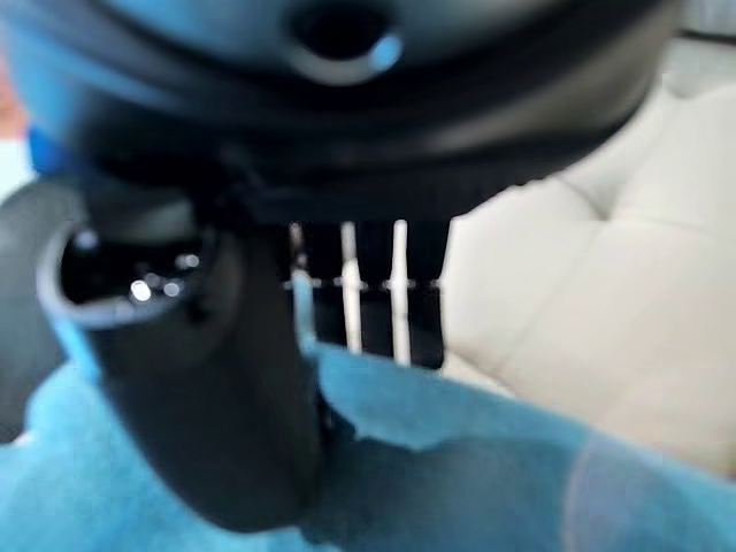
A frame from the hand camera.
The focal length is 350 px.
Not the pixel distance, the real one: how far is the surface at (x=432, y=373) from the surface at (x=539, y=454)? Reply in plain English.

That's roughly 3.7 centimetres.

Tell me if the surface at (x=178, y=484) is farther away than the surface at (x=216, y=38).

yes

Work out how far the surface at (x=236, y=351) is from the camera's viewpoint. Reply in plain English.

Maybe 6.9 centimetres.

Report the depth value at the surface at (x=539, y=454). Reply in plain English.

Estimated at 9.4 centimetres.

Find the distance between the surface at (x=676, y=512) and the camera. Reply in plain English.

12.1 centimetres, roughly.

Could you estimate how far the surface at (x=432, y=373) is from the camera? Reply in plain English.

The depth is 11.5 centimetres.

